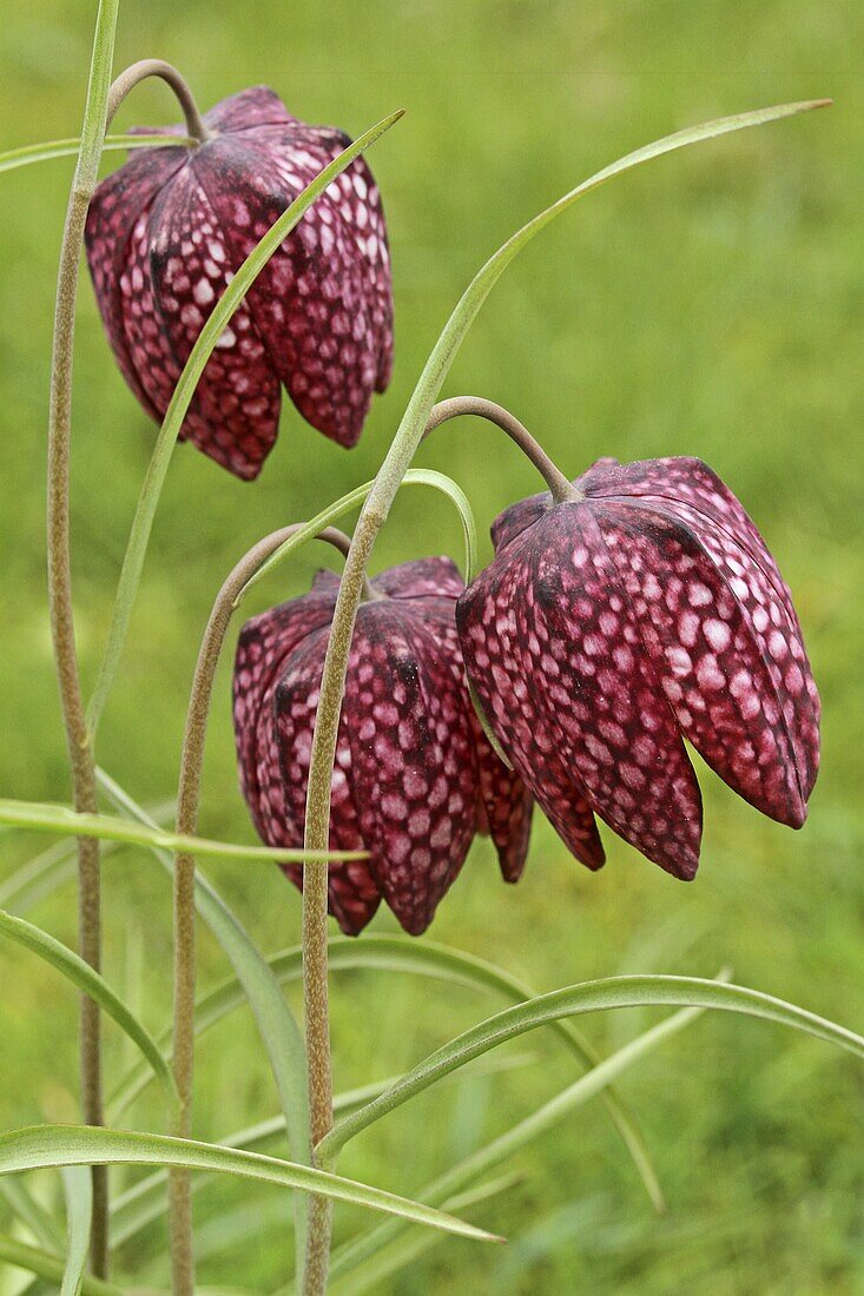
> Please report the distance between the lens and the point at (120, 305). A rough figure will do.
Estimated at 27 centimeters.
> From where this photo was taken, how far away is the dark purple petal @ (521, 699)? A rough figure will do.
The camera is 24 centimeters from the dark purple petal @ (521, 699).
> how far is the dark purple petal @ (521, 699) from the flower petal @ (608, 694) in real life
A rough figure will do.
Best guess: 1 centimeter.
> camera to the flower bell shape @ (640, 658) distance pls
A rough figure will do.
About 23 centimeters from the camera.
> Guess how far the narrow green leaf @ (185, 401) is from the lens. A rough figure will do.
It's roughly 24 centimeters from the lens.
> How far back from the lens is the flower petal @ (608, 694)? A rough figure will do.
The flower petal @ (608, 694) sits about 23 centimeters away.
> Find the depth of the point at (242, 434). A rough figure will do.
27 centimeters, roughly.
> How far from the camera would you say the point at (176, 179) is? A rough figure will do.
Its depth is about 26 centimeters.
